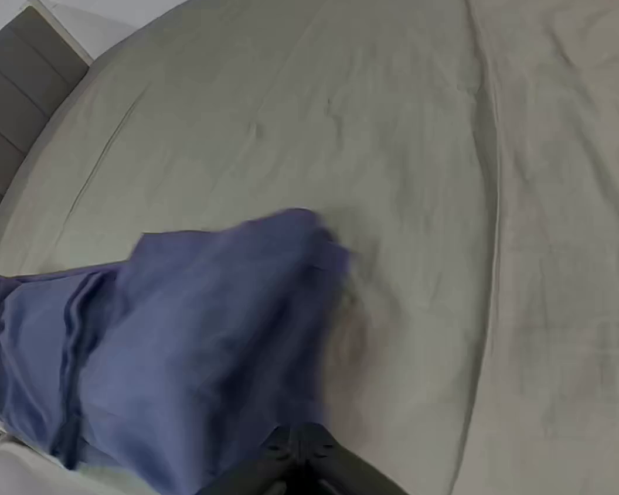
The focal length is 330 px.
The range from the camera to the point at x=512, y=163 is 203 mm.
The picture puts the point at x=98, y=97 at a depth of 603 mm.
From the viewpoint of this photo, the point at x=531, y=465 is 116 mm away.
